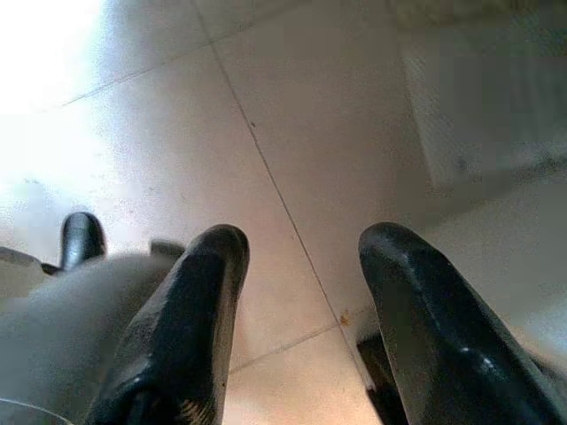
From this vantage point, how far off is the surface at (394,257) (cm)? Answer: 7.8cm.
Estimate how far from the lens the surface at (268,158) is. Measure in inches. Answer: 25.9in.
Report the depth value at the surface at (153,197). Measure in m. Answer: 0.638m.
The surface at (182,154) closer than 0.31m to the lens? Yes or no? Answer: No.
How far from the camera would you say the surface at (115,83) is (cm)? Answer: 62.4cm.
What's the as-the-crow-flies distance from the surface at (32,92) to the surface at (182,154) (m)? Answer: 0.273m.
